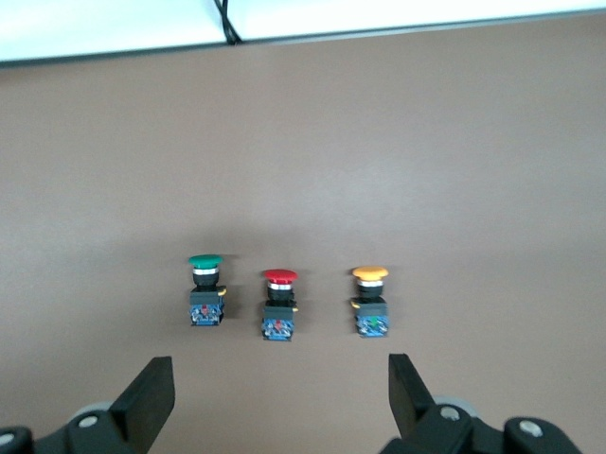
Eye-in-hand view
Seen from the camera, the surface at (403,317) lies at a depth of 44.2 cm.
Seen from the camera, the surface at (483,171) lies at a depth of 44.0 cm.
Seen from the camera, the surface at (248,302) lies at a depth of 43.9 cm.
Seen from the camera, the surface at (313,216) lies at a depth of 43.7 cm.
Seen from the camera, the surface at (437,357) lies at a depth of 44.4 cm.
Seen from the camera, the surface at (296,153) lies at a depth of 43.5 cm.
